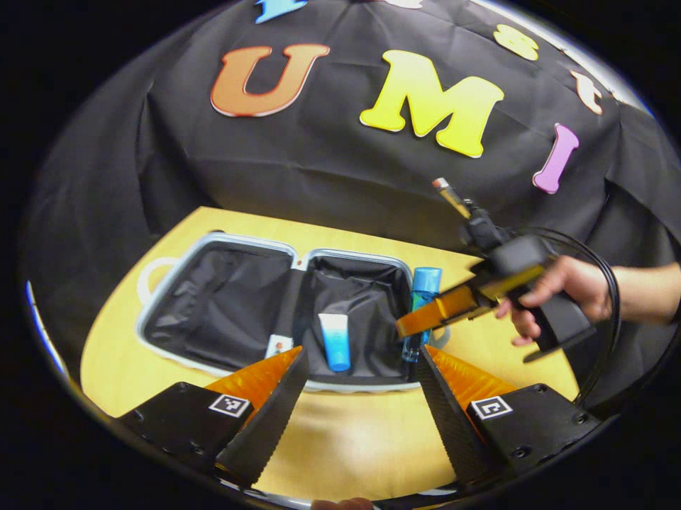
Q1. I want to know how far the spot at (x=355, y=212) is from the camera. I need it in inches.
A1. Looks like 24.7 inches.

Q2. Does the spot at (x=435, y=314) fall at a range of less than 4 inches from the camera? True or false?
A2. false

Q3. Give the range difference of the spot at (x=275, y=233) relative to the spot at (x=484, y=329). I need it in inches.
A3. The spot at (x=275, y=233) sits 6.8 inches further back.

Q4. Tell me if the spot at (x=409, y=116) is farther away than the spot at (x=469, y=394). True or false?
A4. true

Q5. Distance of the spot at (x=409, y=116) relative to the spot at (x=484, y=329)? I need it in inches.
A5. I get 24.4 inches.

Q6. Tell me how far into the scene the spot at (x=413, y=246) sits, measured from the camera. I need it in inches.
A6. Estimated at 26.7 inches.

